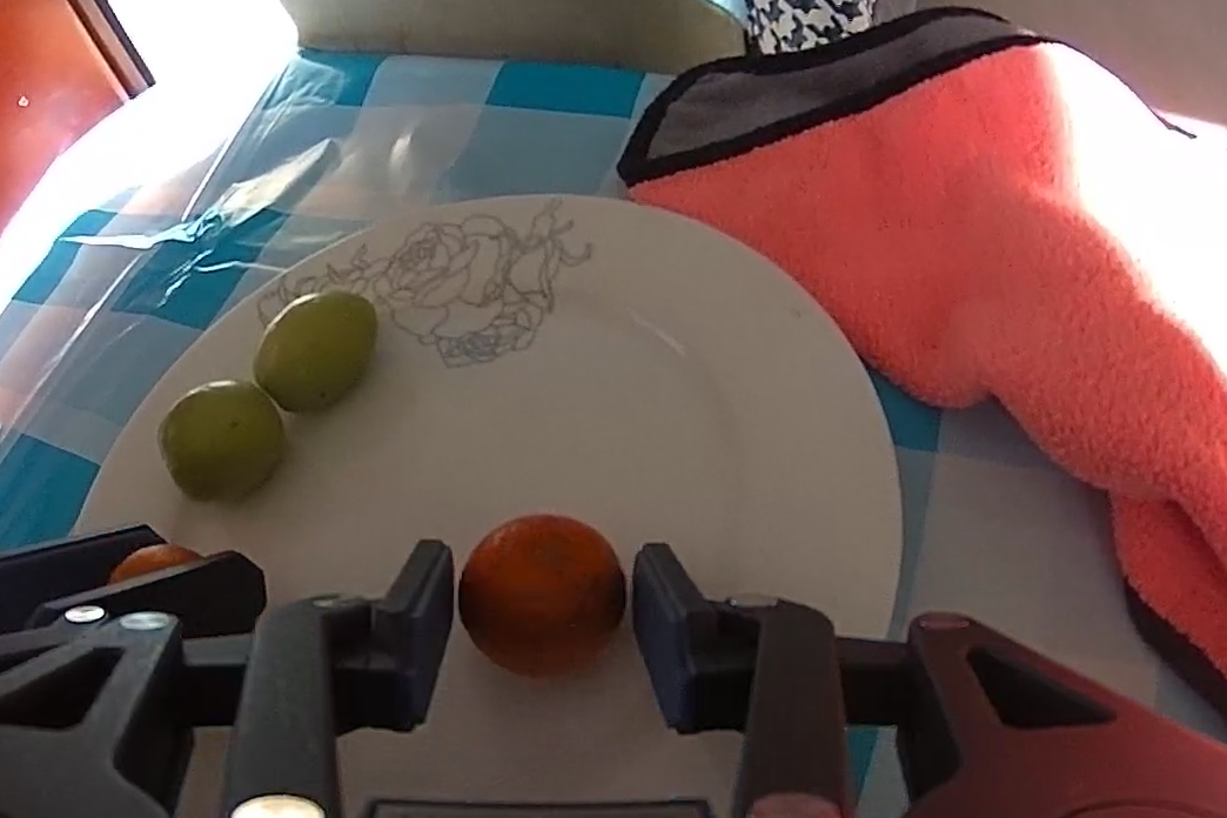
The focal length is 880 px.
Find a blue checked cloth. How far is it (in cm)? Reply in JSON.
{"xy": [347, 141], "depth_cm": 32.6}
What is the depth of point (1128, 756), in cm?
5.5
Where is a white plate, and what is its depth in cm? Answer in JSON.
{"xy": [621, 369], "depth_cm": 21.4}
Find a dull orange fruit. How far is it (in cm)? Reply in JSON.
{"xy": [543, 587], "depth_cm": 13.6}
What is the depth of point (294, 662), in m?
0.081
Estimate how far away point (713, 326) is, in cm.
20.7
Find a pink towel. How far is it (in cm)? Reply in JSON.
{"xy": [1000, 226], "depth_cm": 18.6}
